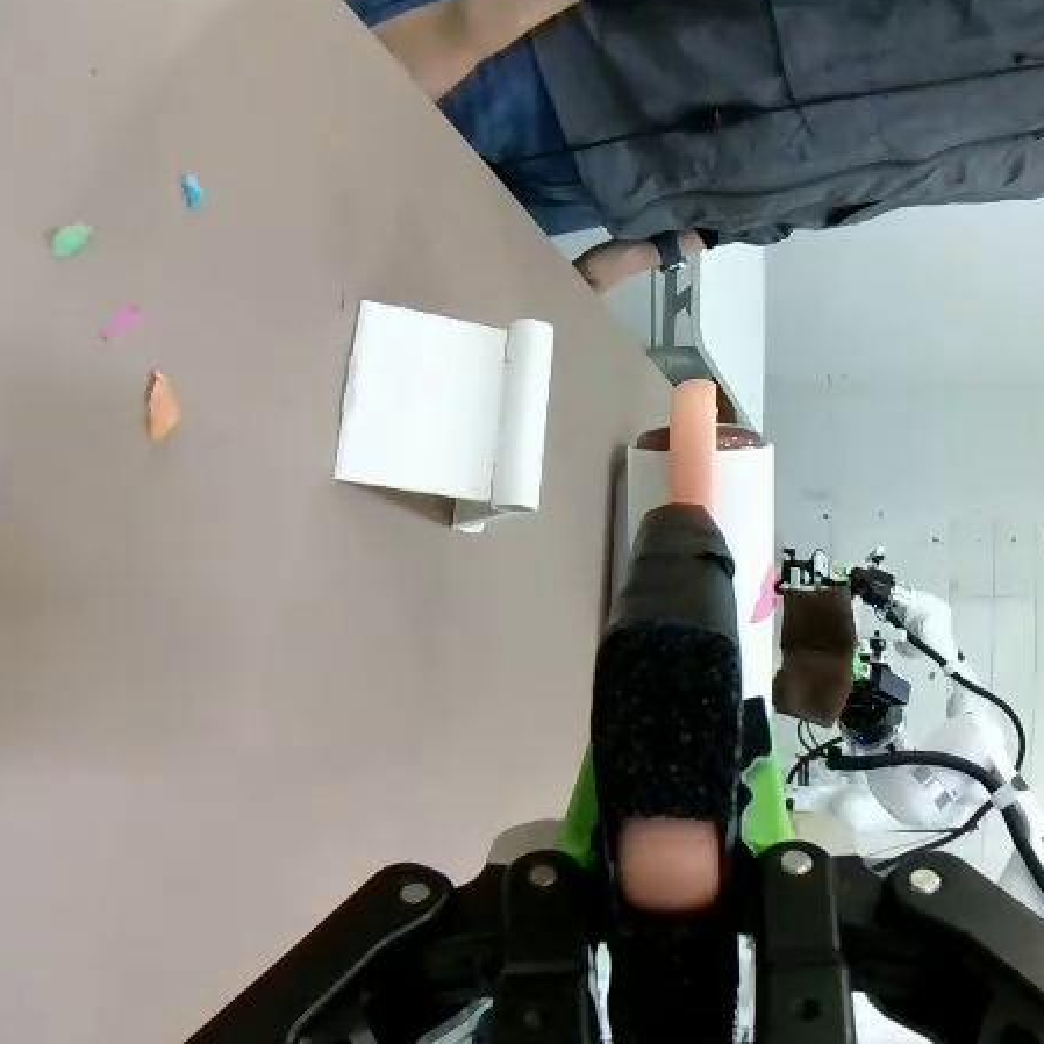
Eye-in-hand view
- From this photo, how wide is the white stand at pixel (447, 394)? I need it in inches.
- 4.4 in.
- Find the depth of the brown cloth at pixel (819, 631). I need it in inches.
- 35.5 in.
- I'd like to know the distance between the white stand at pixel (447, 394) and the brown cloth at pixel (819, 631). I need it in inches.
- 22.8 in.
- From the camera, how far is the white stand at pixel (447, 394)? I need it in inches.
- 18.2 in.
